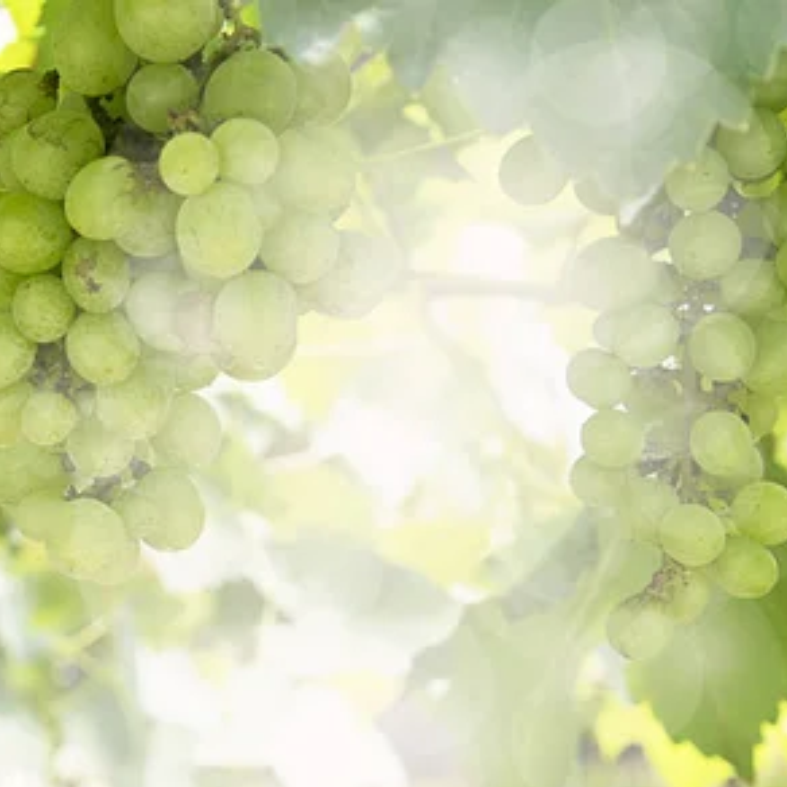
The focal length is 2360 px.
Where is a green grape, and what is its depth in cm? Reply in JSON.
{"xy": [254, 324], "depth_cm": 53.3}
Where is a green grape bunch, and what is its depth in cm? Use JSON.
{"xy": [707, 351], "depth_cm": 56.1}
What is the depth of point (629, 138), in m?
0.52
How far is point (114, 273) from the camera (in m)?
0.55
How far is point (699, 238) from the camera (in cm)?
55.5
